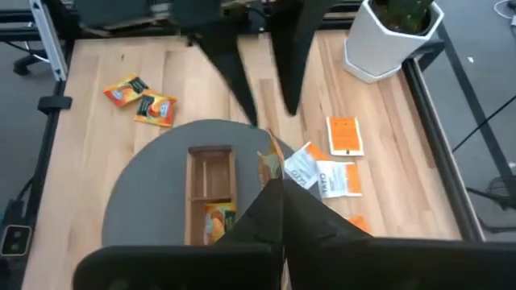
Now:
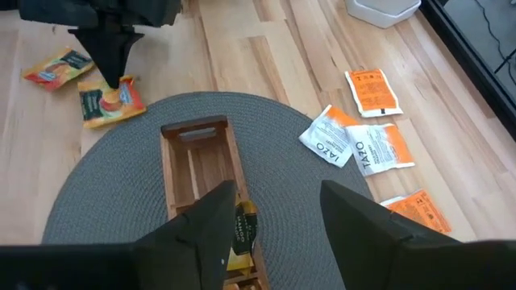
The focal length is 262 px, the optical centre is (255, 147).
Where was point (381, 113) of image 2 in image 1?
[346, 154]
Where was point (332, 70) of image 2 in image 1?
[318, 114]
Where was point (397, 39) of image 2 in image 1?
[376, 94]
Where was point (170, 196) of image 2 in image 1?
[188, 192]
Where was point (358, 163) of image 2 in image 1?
[319, 189]
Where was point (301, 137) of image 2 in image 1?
[283, 163]
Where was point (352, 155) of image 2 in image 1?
[316, 182]
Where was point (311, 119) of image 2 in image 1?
[293, 151]
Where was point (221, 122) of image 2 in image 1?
[227, 150]
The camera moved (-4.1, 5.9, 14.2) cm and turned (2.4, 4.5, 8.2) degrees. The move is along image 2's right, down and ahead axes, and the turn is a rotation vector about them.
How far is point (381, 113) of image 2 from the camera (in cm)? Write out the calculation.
In image 1: (346, 154)
Lens distortion: small
With the camera's turn undone = (346, 154) rotated by (-2.4, -4.5, -8.2) degrees = (324, 153)
Disparity in x = 324 - 381 = -57 px
Pixels from centre = 324 - 255 = 69 px
Depth = (focal length · move right - pixels from centre · move ahead) / disparity = (262 · (-4.1) - 69 · 14.2) / (-57) = (-1074.2 - 979.8) / (-57) = -2054 / (-57) = 36.0 cm
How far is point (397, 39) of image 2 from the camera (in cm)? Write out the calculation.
In image 1: (376, 94)
Lens distortion: small
With the camera's turn undone = (376, 94) rotated by (-2.4, -4.5, -8.2) degrees = (343, 92)
Disparity in x = 343 - 397 = -54 px
Pixels from centre = 343 - 255 = 88 px
Depth = (focal length · move right - pixels from centre · move ahead) / disparity = (262 · (-4.1) - 88 · 14.2) / (-54) = (-1074.2 - 1249.6) / (-54) = -2323.8 / (-54) = 43.0 cm
